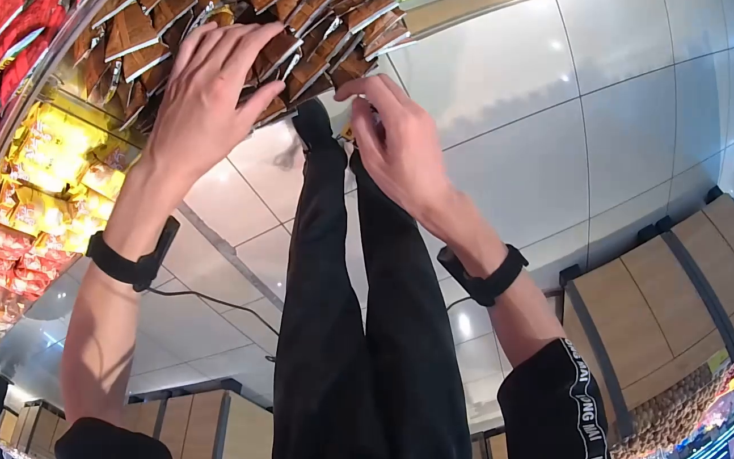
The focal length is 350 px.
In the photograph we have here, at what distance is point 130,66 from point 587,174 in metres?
1.51

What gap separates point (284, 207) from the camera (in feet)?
4.03

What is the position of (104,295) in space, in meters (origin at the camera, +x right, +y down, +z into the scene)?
(-0.214, 0.051, 0.221)

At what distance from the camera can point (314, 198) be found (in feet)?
2.88

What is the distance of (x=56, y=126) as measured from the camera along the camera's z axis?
0.821 ft

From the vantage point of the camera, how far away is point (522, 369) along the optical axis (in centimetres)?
33.0

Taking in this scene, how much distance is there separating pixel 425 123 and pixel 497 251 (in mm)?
135

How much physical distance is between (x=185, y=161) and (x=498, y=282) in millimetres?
295

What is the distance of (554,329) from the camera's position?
1.015ft

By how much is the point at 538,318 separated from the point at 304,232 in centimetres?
57.1

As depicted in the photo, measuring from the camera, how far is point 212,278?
4.712 ft

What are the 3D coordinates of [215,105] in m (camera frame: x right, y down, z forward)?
(-0.112, -0.097, 0.236)

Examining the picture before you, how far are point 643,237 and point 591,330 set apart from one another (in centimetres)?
71.8

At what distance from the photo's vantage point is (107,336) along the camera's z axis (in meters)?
0.22

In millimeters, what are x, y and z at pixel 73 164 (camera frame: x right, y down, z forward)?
(-352, -90, 307)

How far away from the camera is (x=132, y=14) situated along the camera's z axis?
22.1 cm

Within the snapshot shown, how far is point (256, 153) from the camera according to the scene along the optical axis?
3.540 feet

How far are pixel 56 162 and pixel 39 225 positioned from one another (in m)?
0.10
